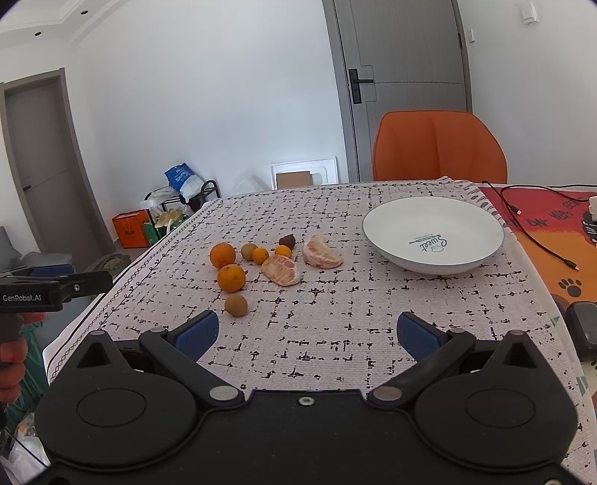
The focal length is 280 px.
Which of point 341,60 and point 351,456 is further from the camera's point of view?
point 341,60

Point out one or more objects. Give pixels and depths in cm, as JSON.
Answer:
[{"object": "fruit", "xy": [231, 278], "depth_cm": 34.8}]

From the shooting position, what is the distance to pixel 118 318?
332 mm

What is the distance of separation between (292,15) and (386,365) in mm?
1960

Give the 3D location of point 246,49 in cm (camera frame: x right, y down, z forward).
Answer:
(-41.1, -133.6, 151.1)

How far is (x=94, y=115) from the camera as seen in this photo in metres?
1.877

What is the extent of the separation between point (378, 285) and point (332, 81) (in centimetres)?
165.0

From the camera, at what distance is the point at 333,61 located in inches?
58.14

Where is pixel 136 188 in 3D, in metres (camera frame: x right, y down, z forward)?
(-1.597, -0.535, 2.218)

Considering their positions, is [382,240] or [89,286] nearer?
[89,286]

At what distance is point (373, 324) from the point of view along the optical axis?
273 mm

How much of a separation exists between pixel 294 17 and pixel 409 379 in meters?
1.992

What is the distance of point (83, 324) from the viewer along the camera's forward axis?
0.327 metres

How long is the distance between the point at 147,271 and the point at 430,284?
0.453 m

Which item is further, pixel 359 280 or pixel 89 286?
pixel 359 280

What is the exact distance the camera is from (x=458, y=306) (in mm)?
268

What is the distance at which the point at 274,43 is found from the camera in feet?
4.830

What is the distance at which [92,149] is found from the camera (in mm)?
2027
